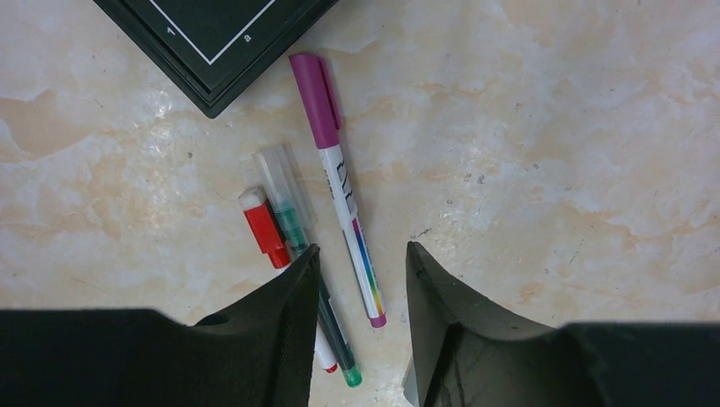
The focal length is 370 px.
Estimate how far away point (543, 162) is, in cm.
18.4
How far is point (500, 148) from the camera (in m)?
0.18
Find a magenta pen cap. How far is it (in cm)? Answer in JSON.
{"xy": [308, 65], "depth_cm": 15.6}
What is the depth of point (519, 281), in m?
0.20
